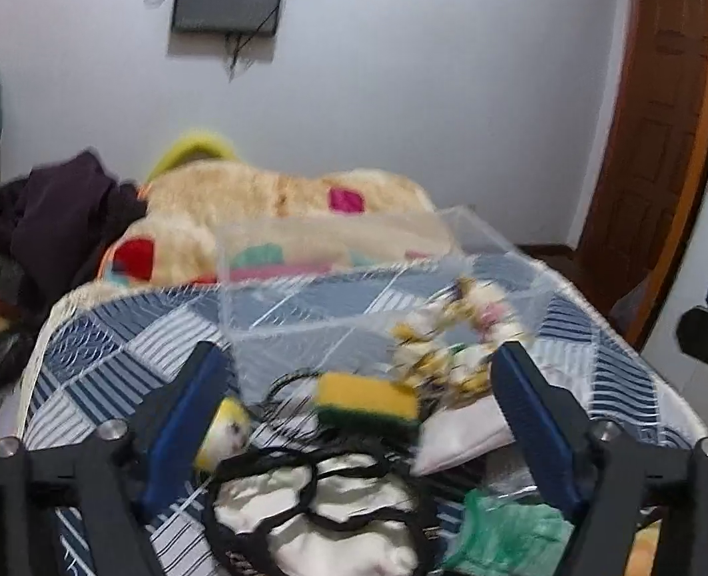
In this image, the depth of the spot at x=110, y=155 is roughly 1.35 m.
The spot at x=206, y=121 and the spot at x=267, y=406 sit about 1.43 m from each other.
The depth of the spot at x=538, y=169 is 2.01 m.
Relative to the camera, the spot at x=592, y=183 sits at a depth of 2.11 m.
